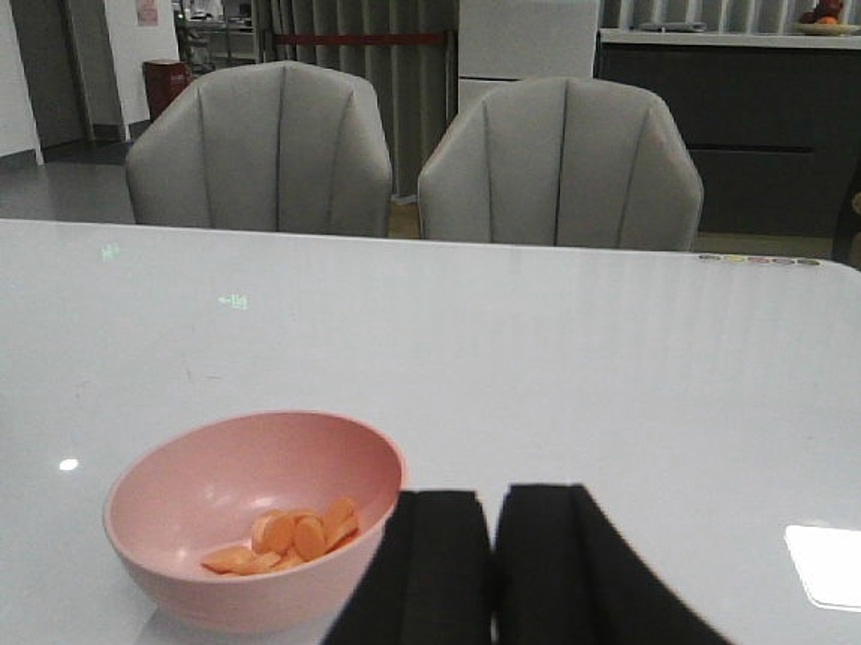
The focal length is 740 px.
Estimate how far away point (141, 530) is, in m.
0.356
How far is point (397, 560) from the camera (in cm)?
9.5
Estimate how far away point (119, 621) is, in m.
0.343
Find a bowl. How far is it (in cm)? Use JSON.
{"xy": [187, 502], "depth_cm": 38.6}
